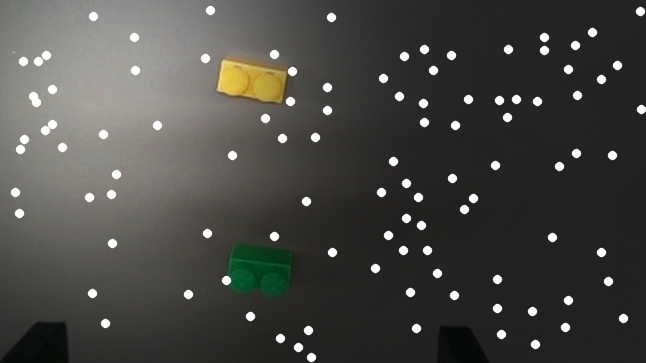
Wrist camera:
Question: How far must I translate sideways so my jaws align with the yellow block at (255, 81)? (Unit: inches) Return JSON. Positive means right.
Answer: {"right_in": -1.1}

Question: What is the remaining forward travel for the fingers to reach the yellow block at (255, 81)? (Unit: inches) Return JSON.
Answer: {"answer_in": 17.1}

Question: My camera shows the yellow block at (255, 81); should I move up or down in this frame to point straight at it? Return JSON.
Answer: {"answer": "up"}

